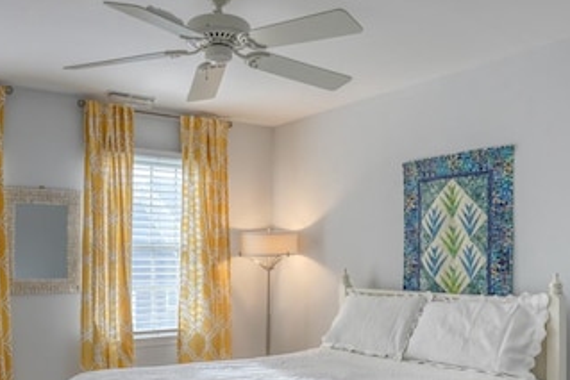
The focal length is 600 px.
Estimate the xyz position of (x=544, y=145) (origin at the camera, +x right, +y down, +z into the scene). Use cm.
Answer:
(145, -24, 351)

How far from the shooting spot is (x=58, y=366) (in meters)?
4.21

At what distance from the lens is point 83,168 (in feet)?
14.7

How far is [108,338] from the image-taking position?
4328 millimetres

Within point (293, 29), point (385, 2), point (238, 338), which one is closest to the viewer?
point (293, 29)

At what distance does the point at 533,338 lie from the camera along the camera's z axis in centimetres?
316

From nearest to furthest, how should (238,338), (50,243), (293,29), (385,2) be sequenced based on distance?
(293,29)
(385,2)
(50,243)
(238,338)

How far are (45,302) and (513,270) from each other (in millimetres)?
3160

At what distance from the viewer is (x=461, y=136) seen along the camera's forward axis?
3.95m

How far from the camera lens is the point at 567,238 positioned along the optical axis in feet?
11.0

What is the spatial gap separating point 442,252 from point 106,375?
223 cm

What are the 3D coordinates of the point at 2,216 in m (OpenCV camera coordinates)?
(-1.93, 0.19, 4.04)

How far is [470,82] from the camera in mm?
3923

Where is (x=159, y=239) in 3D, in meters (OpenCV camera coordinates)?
(-1.02, 0.41, 4.82)

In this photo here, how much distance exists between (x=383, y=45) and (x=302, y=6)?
2.40 ft

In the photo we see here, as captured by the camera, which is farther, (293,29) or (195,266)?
(195,266)

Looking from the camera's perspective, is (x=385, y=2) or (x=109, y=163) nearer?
(x=385, y=2)

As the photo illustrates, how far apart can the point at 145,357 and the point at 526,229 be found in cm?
293

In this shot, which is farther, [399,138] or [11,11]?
[399,138]

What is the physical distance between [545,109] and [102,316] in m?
3.23

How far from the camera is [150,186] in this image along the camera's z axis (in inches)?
190

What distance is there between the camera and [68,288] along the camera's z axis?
431cm

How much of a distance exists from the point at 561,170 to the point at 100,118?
312 centimetres
